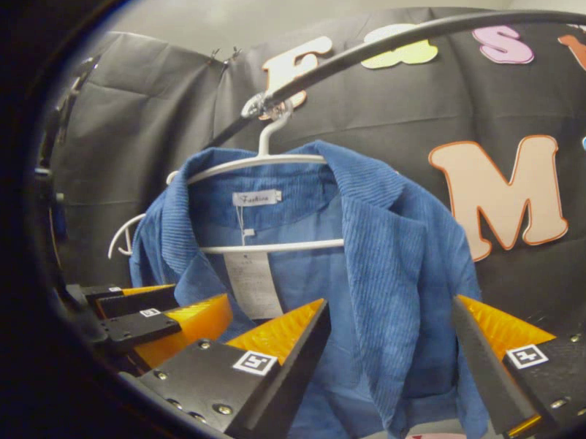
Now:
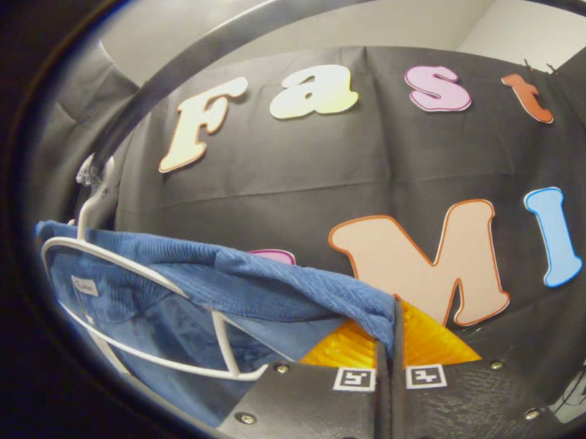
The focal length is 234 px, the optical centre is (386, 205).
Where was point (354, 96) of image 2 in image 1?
[434, 49]
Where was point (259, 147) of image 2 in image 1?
[358, 91]
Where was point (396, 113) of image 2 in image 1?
[471, 63]
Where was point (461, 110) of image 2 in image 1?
[525, 63]
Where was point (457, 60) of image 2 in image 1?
[517, 21]
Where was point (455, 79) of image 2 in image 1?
[517, 37]
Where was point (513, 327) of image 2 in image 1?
[569, 256]
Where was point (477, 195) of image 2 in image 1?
[543, 132]
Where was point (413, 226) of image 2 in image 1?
[493, 152]
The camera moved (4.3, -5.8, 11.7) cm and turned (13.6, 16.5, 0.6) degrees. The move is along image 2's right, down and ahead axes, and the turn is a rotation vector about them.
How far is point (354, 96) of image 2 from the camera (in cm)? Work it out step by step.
Same point in image 1: (434, 49)
Lens distortion: too large to triangulate
Depth ≈ 55.0 cm
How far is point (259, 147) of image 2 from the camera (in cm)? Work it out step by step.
Same point in image 1: (358, 91)
Lens distortion: too large to triangulate
Depth ≈ 45.9 cm
